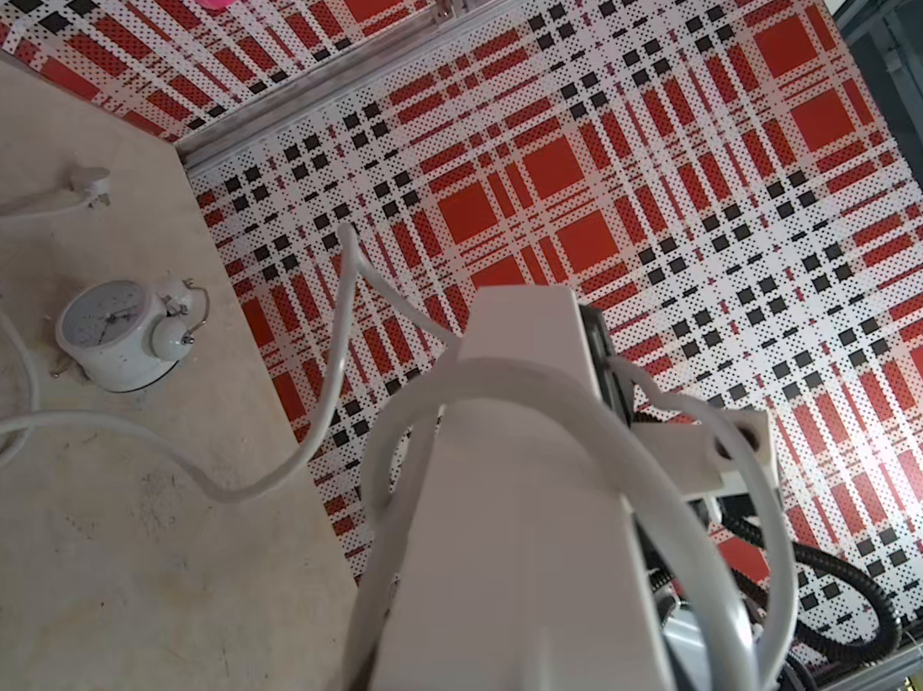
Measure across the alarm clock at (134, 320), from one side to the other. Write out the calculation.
Real size ≈ 9.0 cm
Edge pixels: (99, 283), (175, 363)
Size in pixels = √((175 − 99)² + (363 − 283)²) = 110 px
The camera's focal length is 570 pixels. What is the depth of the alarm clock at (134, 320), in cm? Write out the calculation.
Distance from the camera = focal length × real size ÷ size in pixels = 570 × 9.0 ÷ 110 = 46.6 cm
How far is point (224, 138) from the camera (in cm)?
84.8
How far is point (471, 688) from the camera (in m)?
0.064
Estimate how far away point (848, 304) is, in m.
0.806
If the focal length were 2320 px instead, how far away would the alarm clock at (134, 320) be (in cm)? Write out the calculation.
Distance from the camera = focal length × real size ÷ size in pixels = 2320 × 9.0 ÷ 110 = 189.8 cm
